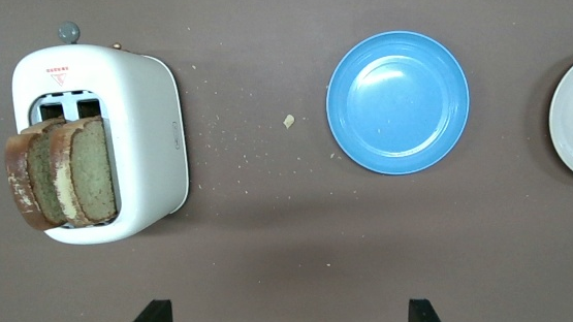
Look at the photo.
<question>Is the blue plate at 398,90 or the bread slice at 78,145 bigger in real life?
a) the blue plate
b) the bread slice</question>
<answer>a</answer>
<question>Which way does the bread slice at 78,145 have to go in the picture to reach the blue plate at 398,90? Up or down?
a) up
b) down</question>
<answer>a</answer>
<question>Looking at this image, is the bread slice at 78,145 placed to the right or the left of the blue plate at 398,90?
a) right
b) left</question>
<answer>b</answer>
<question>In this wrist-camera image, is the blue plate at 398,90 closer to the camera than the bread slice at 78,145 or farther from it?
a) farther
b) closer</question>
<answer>a</answer>
